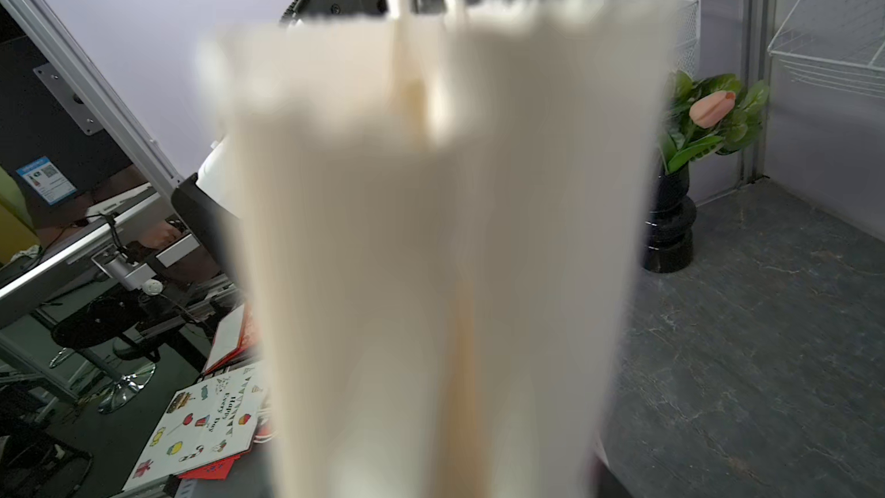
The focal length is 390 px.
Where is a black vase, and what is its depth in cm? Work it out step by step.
Pixel: (669, 252)
Edge pixels: (667, 273), (674, 171)
Span in the image = sqrt((674 - 667)^2 + (273 - 171)^2) = 102 px
Physical span ≈ 17.1 cm
Depth = focal length * physical span / span in the image = 390 * 17.1 / 102 = 65.4 cm
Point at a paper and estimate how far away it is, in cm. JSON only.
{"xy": [204, 429], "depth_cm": 78.1}
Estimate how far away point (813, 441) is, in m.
0.42
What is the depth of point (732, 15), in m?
0.64
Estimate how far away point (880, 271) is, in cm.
53.2
